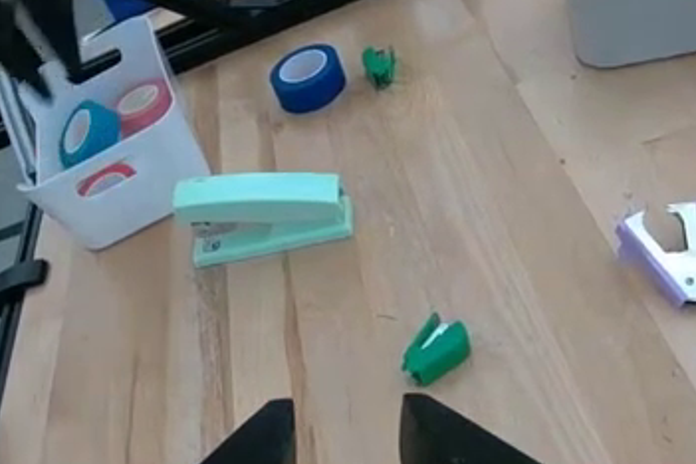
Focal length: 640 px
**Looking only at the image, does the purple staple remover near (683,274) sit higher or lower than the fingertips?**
The purple staple remover near (683,274) is higher in the image.

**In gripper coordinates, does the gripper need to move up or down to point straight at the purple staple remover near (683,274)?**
It's down.

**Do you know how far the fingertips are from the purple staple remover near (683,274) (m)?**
Distance is 0.286m.

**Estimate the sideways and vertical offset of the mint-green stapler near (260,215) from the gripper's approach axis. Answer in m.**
The gripper should go 0.026m to the left and 0.034m down.

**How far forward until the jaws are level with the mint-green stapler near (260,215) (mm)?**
325mm from the fingertips.

